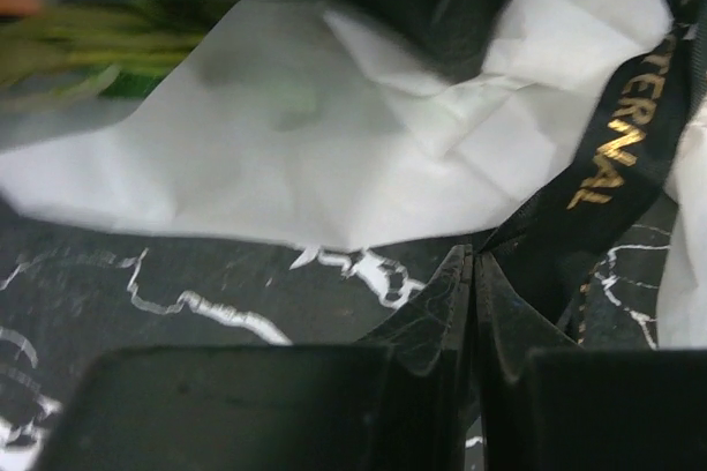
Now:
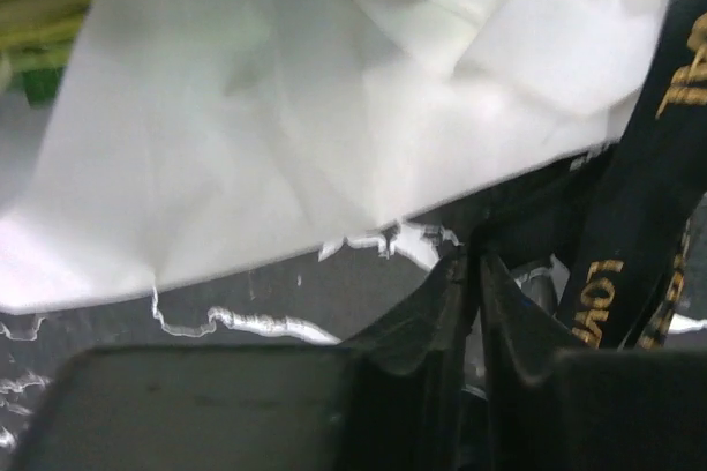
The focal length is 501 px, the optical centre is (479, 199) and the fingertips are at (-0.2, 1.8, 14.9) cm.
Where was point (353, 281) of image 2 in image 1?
[314, 291]
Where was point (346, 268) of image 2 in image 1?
[312, 279]
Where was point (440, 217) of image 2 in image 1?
[397, 254]
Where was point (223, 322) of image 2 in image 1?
[189, 305]
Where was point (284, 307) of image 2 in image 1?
[249, 302]
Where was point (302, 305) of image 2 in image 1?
[265, 303]
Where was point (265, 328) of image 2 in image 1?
[226, 317]
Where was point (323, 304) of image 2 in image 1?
[283, 306]
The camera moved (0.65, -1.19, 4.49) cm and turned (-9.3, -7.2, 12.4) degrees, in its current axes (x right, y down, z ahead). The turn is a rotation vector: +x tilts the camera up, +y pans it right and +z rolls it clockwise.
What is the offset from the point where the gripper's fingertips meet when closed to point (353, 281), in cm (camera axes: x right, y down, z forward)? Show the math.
Same point in image 1: (314, 291)
Lens distortion: small
Corrected for the turn = (314, 291) rotated by (9.3, 7.2, -12.4) degrees = (397, 233)
Parallax in y = 233 − 281 = -48 px
Pixels from centre = 233 − 199 = 34 px
Depth = (focal length × move down − pixels from centre × move ahead) / parallax = (501 × (-1.19) − 34 × 4.49) / (-48) = (-596.19 − 152.66) / (-48) = -748.85 / (-48) = 15.6 cm
Right of the camera = (x − centre x) × depth / focal length = (353 − 479) × 15.6 / 501 = -3.9 cm
Down from the camera = (y − centre y) × depth / focal length = (281 − 199) × 15.6 / 501 = 2.6 cm
Offset = (right, down, depth) − fingertips = (-3.9, 2.6, 15.6) − (-0.2, 1.8, 14.9) = (-3.7, 0.8, 0.7) cm
Would the fingertips close on that exact spot? maybe
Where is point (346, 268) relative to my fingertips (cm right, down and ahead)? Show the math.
Same point in image 1: (312, 279)
Lens distortion: small
Corrected for the turn = (312, 279) rotated by (9.3, 7.2, -12.4) degrees = (393, 222)
Parallax in x = 393 − 346 = 47 px
Pixels from centre = 393 − 479 = -86 px
Depth = (focal length × move right − pixels from centre × move ahead) / parallax = (501 × 0.65 − (-86) × 4.49) / 47 = (325.65 − (-386.14)) / 47 = 711.79 / 47 = 15.1 cm
Right of the camera = (x − centre x) × depth / focal length = (346 − 479) × 15.1 / 501 = -4.0 cm
Down from the camera = (y − centre y) × depth / focal length = (268 − 199) × 15.1 / 501 = 2.1 cm
Offset = (right, down, depth) − fingertips = (-4.0, 2.1, 15.1) − (-0.2, 1.8, 14.9) = (-3.8, 0.3, 0.2) cm
Would the fingertips close on that exact spot? maybe
